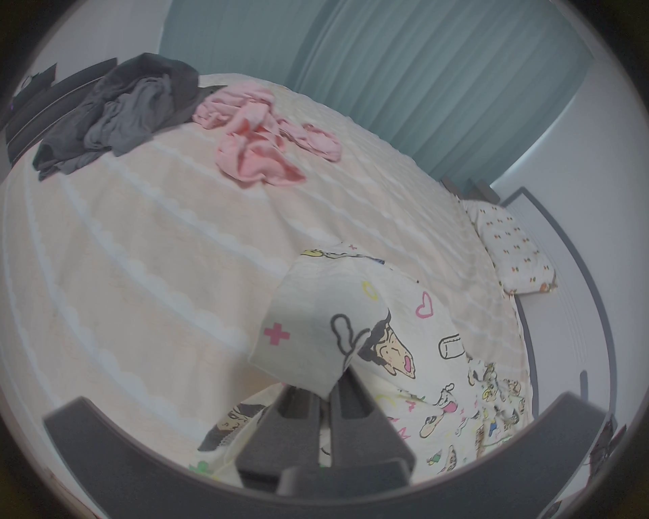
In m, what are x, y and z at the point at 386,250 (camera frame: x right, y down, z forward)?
(0.099, -0.014, 0.267)

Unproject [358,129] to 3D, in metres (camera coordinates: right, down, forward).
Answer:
(0.169, -0.633, 0.725)

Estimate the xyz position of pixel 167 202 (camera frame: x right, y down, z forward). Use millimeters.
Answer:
(-175, -64, 151)

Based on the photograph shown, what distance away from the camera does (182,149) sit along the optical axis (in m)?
0.199

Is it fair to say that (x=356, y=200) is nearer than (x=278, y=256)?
No

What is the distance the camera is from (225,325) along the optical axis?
0.405 feet

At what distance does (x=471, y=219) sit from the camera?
0.809m

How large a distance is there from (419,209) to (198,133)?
55.2 centimetres

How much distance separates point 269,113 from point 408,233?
360 millimetres

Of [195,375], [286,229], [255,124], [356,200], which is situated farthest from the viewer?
[356,200]

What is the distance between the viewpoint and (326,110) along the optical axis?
0.699 m

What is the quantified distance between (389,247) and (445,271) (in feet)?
0.546

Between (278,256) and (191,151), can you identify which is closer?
(278,256)

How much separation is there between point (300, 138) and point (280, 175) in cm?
17.1

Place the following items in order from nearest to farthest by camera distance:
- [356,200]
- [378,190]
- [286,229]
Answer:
[286,229] → [356,200] → [378,190]

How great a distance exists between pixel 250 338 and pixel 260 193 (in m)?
0.172

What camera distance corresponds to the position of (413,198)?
1.561ft

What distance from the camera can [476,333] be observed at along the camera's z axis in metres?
0.274

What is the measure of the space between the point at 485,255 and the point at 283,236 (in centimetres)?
87.4

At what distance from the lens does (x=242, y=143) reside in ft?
0.655

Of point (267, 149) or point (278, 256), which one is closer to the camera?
point (278, 256)

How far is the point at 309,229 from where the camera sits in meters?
0.217

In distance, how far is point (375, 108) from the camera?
3.032ft
